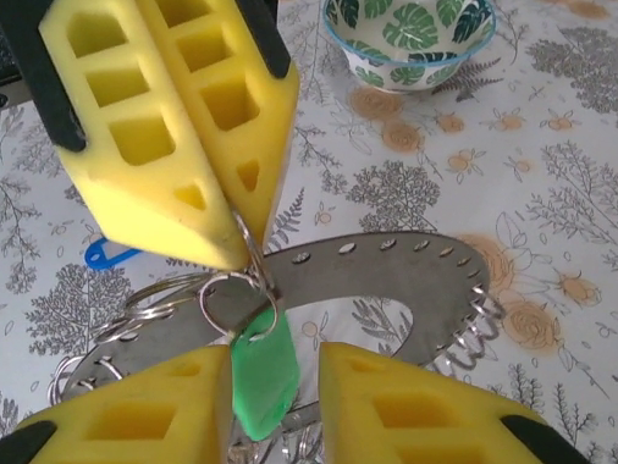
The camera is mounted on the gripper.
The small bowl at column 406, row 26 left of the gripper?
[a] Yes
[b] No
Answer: [b] No
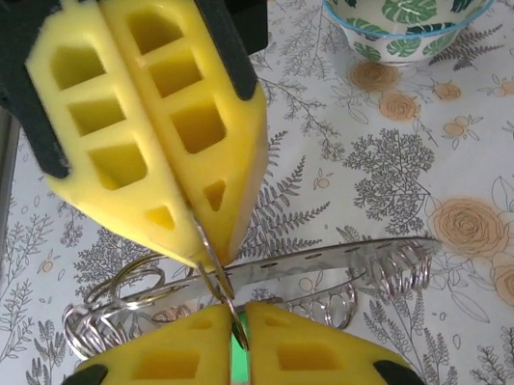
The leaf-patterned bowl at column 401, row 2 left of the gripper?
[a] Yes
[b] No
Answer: [b] No
